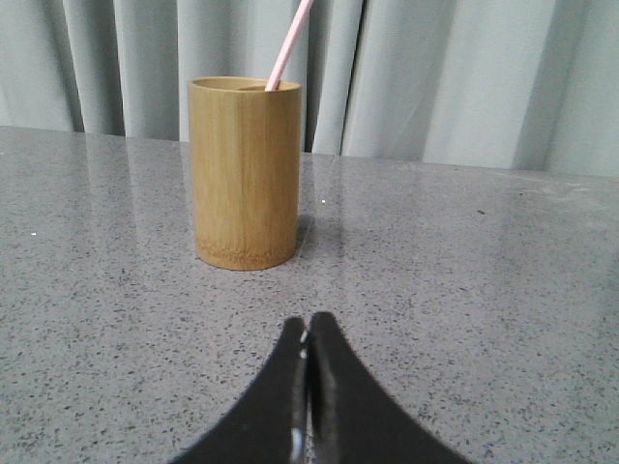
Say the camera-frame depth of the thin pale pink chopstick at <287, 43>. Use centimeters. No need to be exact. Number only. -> 36
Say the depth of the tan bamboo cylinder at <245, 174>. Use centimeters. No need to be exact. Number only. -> 32
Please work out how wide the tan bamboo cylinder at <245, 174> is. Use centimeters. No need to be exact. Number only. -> 7
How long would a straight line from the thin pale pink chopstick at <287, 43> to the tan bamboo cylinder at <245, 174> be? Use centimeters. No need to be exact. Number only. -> 11
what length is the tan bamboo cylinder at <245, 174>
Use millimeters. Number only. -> 148
